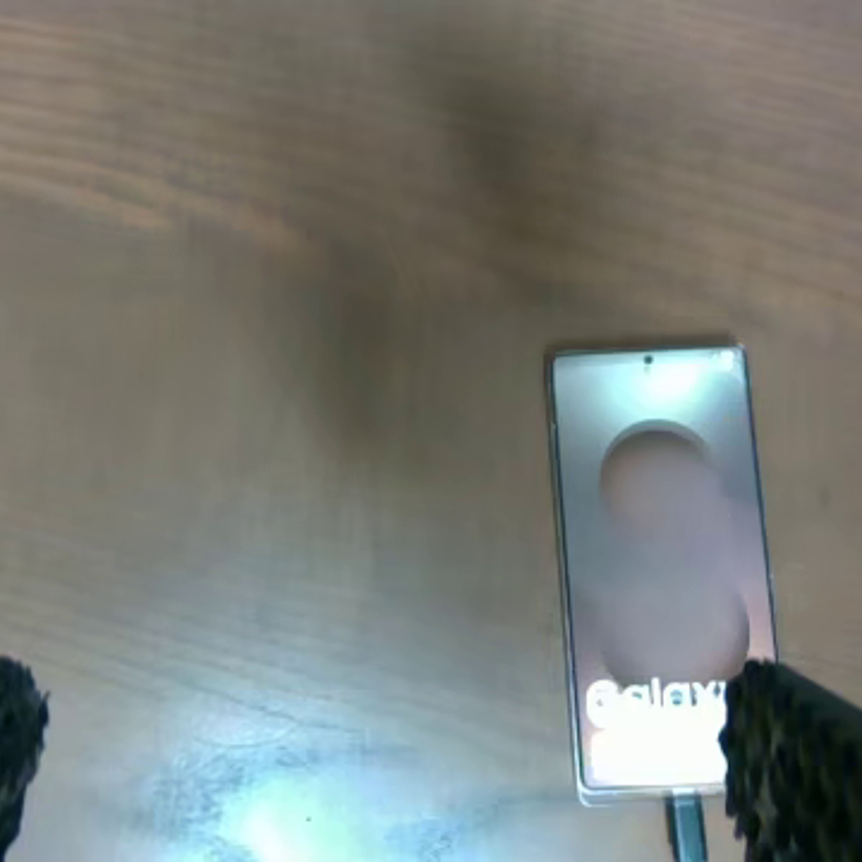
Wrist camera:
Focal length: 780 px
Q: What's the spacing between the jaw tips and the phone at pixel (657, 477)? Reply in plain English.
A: Roughly 22.1 centimeters.
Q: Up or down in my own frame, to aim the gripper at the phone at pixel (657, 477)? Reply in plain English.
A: Move the gripper down.
